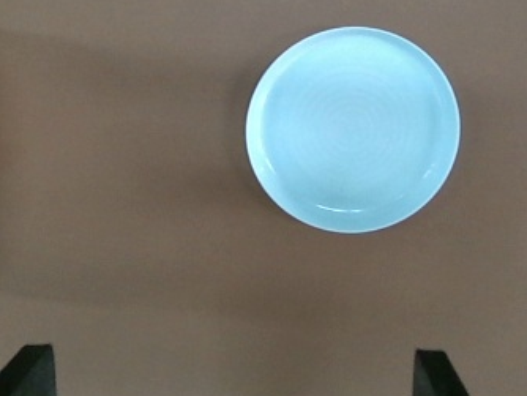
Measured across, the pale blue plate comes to 18 centimeters.
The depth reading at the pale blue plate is 54 centimeters.
